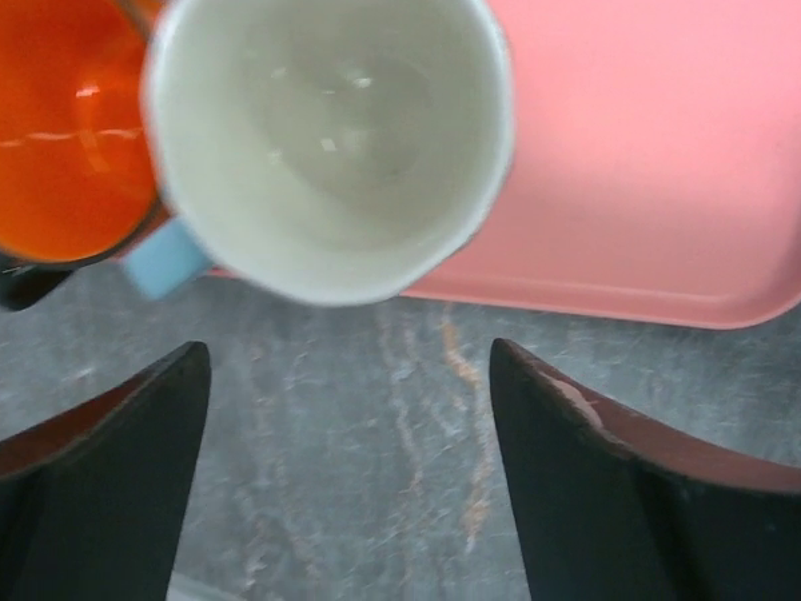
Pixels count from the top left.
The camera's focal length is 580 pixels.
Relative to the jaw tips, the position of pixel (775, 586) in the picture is lower.
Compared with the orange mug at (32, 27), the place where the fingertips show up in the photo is lower.
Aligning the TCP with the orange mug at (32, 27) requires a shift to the left.
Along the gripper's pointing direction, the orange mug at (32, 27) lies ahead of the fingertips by 4in.
